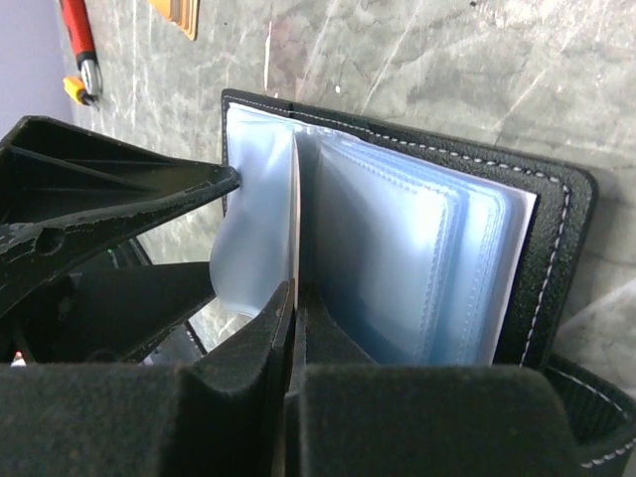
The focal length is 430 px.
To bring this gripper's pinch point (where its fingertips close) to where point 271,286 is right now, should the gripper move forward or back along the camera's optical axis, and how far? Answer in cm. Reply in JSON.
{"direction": "forward", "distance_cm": 2.1}

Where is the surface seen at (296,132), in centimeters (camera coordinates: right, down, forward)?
(-0.7, -3.5, 14.2)

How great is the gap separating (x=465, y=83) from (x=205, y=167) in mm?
112

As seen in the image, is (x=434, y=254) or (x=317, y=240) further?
(x=317, y=240)

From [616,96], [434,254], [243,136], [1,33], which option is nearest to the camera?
[616,96]

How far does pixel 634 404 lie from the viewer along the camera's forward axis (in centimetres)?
8.1

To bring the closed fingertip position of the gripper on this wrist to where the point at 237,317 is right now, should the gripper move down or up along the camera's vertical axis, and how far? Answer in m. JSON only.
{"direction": "down", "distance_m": 0.026}

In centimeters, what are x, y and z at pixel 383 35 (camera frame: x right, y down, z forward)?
(1.7, -5.4, 11.3)

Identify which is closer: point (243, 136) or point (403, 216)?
point (403, 216)

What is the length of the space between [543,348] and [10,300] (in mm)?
134

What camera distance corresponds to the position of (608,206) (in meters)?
0.08

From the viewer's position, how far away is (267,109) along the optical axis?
0.16m

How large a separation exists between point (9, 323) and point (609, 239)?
0.595 ft

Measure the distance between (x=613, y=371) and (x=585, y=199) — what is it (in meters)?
0.04

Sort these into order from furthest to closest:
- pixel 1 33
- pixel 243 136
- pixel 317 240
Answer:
pixel 1 33 > pixel 243 136 > pixel 317 240

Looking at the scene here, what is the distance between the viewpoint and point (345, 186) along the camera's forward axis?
0.413ft

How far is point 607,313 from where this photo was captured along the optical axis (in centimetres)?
8.3

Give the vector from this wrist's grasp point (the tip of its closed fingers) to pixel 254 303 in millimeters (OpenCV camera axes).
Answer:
(-20, 10, 33)

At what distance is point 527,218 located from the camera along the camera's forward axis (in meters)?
0.09

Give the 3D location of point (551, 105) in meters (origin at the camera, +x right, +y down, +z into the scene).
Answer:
(0.045, -0.026, 0.083)

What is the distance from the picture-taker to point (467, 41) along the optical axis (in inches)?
3.71

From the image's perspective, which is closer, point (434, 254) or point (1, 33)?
point (434, 254)

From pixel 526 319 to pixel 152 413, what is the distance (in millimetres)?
82

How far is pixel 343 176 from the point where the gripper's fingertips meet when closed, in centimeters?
4.5

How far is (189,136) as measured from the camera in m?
0.24

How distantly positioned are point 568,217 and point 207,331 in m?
0.26

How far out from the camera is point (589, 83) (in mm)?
77
